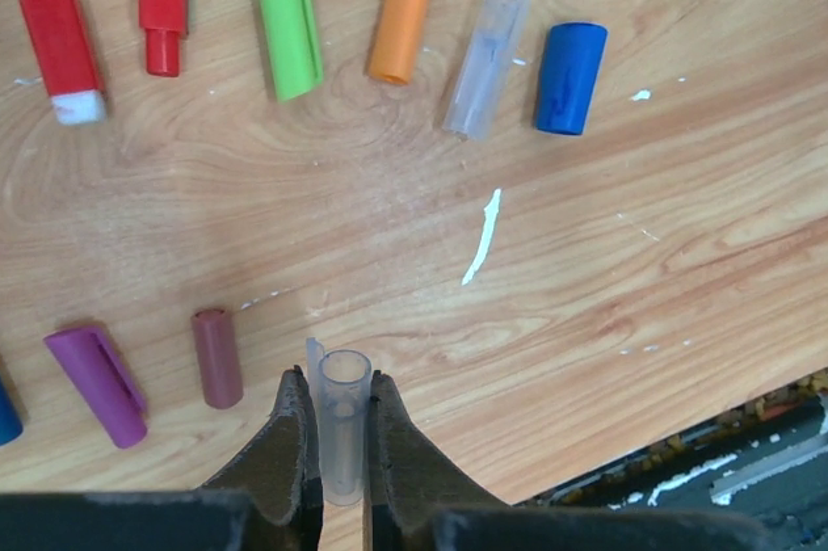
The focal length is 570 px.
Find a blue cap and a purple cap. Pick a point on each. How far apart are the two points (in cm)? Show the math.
Blue cap: pixel (576, 38), depth ≈ 16.7 cm
Purple cap: pixel (82, 348), depth ≈ 16.7 cm
Difference across the image ≈ 17.3 cm
Depth difference = 16.7 - 16.7 = 0.0 cm
Distance = √(difference across the image² + depth difference²) = √(17.3² + 0.0²) = 17.3 cm
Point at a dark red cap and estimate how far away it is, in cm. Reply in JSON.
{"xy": [213, 322], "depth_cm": 17.3}
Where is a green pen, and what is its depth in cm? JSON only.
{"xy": [298, 72], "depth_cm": 15.6}
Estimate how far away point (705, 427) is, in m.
0.247
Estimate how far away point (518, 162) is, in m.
0.187
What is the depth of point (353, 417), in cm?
12.0
